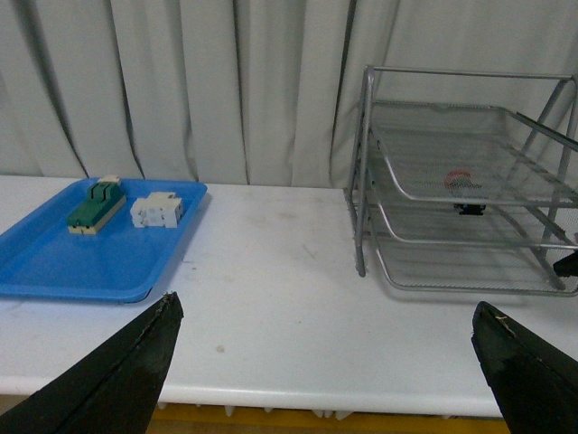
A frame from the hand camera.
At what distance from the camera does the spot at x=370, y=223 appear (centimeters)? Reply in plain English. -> Depth: 54.8 centimetres.
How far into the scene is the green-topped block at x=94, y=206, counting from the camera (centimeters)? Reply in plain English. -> 62.0 centimetres or so.
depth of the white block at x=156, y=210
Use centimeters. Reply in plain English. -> That's 60.1 centimetres.
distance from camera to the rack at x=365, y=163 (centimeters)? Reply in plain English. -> Its depth is about 49.5 centimetres.
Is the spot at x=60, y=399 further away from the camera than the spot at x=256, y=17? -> no
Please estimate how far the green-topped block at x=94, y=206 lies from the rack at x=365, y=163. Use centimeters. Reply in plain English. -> 46.2 centimetres
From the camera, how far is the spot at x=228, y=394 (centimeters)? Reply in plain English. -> Around 35.8 centimetres.
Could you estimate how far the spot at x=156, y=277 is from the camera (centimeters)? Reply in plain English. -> Roughly 46.5 centimetres from the viewpoint.
